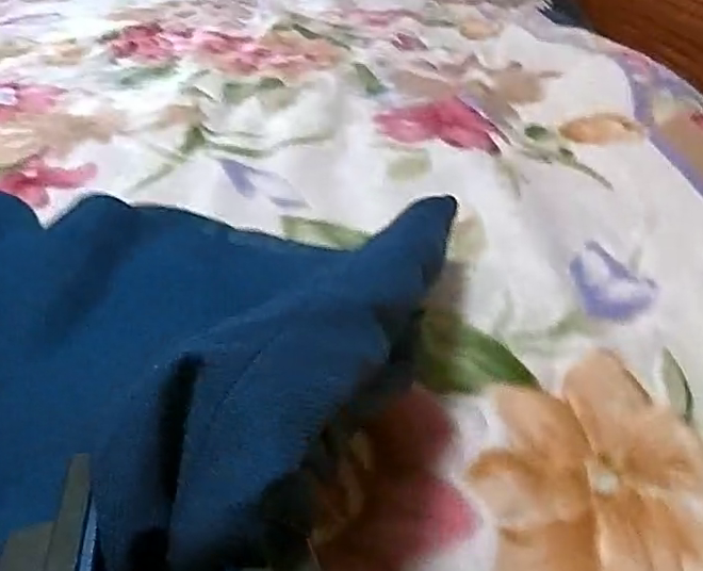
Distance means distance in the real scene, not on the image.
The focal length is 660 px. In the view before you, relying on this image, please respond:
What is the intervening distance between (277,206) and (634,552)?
0.890ft

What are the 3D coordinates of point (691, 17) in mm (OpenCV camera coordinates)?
(512, -362, 815)

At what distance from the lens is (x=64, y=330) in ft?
0.840

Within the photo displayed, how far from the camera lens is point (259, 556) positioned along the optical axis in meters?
0.089

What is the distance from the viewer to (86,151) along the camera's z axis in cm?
43.2

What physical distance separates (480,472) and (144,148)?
32.4 cm

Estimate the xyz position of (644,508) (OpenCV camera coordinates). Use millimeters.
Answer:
(114, 79, 224)

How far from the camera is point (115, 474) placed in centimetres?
9.8

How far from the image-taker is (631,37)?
3.253 feet

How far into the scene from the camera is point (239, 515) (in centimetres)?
9.3

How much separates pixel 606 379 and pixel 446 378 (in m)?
0.075

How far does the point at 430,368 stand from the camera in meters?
0.283

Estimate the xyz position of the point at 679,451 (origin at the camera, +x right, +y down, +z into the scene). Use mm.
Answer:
(140, 65, 249)

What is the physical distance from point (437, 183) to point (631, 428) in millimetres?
224

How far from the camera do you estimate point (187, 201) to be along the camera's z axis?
388 mm

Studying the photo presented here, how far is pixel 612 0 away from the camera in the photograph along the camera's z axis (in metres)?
1.028
